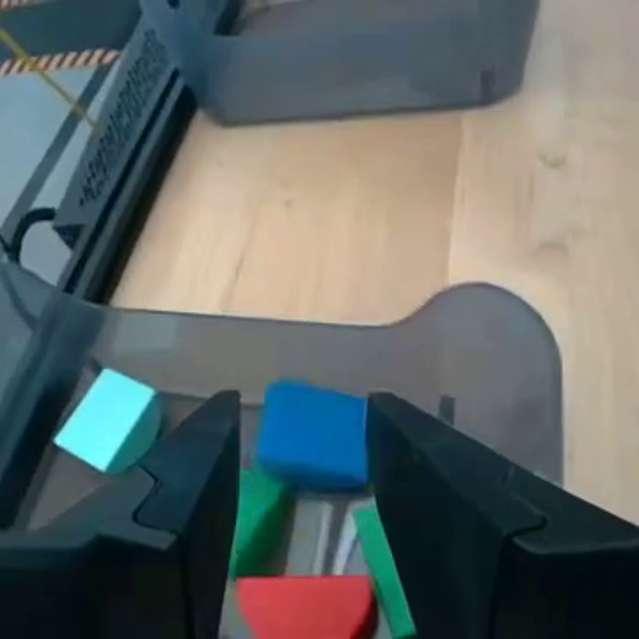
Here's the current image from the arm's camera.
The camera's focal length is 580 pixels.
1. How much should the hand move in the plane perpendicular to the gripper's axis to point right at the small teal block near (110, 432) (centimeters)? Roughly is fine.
7 cm to the left / 6 cm down
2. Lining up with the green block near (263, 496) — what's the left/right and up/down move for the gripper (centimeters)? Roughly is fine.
1 cm to the left / 6 cm down
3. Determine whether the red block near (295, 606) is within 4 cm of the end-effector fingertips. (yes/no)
no
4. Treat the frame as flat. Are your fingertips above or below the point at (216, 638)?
above
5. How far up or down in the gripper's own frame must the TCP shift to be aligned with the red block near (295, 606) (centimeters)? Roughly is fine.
7 cm down
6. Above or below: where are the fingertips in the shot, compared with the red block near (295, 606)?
above
